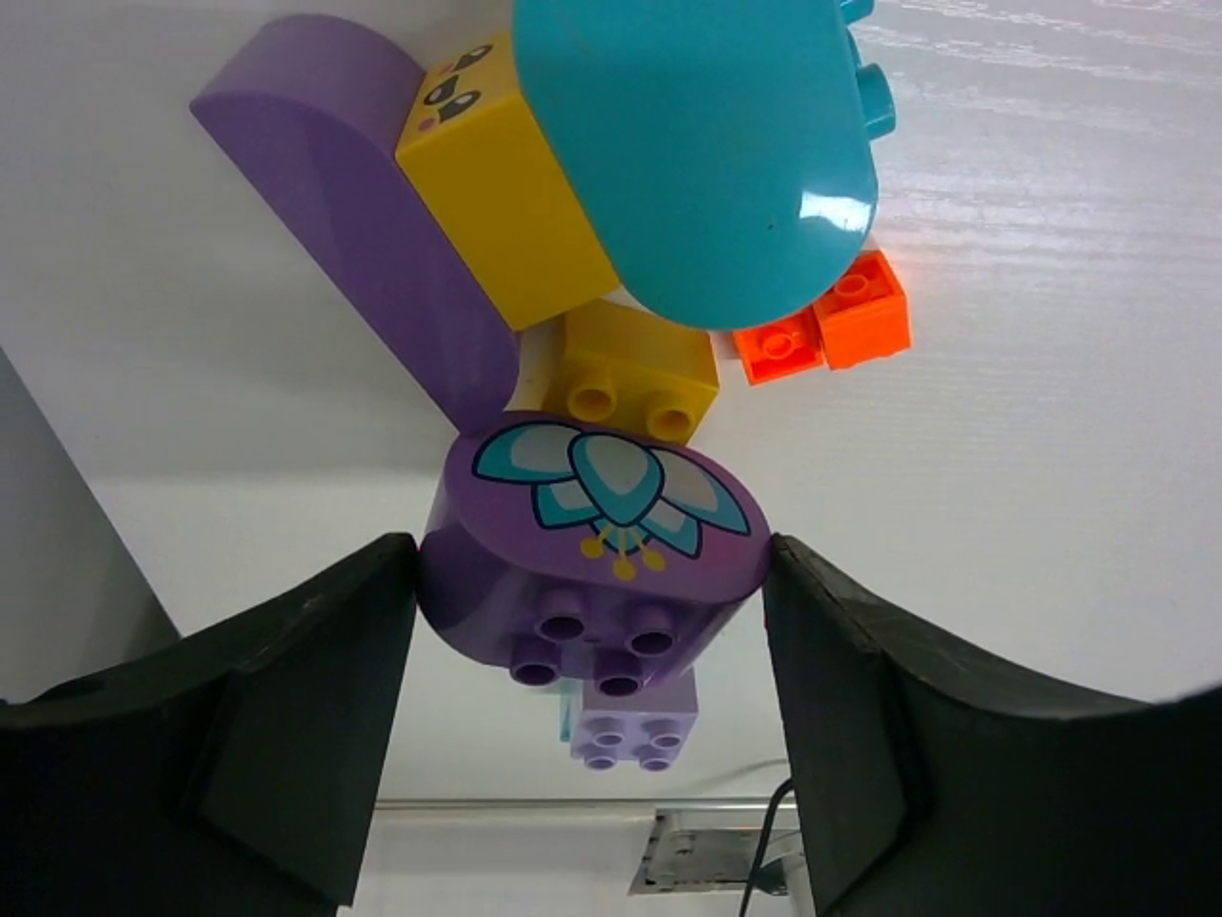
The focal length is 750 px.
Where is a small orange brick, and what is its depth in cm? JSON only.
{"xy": [863, 310], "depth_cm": 13.8}
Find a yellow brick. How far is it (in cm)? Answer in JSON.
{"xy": [472, 151], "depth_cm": 9.9}
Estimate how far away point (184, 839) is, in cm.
7.1
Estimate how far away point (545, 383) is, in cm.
15.1
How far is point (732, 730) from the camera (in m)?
0.29
